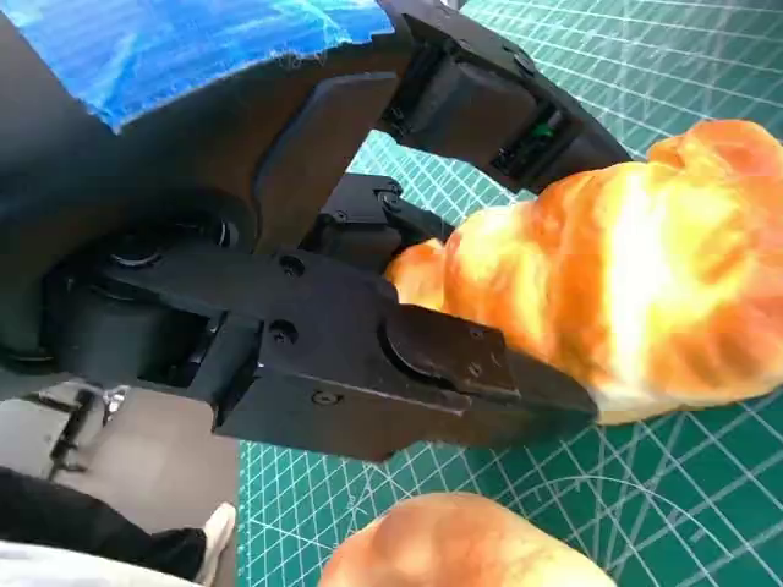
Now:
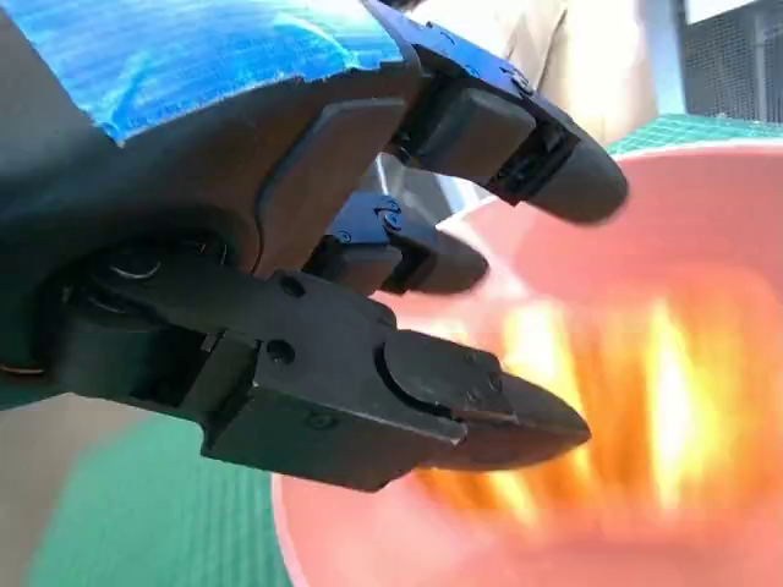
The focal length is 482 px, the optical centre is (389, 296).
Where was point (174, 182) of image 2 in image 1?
on the gripper
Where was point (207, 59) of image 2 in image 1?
moved
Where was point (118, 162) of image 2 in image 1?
on the gripper
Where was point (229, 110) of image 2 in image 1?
on the gripper
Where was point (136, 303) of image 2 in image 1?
on the gripper
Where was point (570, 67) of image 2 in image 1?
out of view
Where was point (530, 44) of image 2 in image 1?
out of view
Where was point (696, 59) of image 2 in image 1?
out of view
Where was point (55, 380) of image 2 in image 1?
on the gripper
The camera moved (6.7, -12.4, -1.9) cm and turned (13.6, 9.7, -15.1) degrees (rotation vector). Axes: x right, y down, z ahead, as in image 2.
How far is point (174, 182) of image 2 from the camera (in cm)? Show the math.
Same point in image 1: it moves with the camera, so can't triangulate
Estimated depth ≈ 5.6 cm
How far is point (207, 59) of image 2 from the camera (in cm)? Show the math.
Same point in image 1: it moved, so can't triangulate
Estimated depth ≈ 5.4 cm
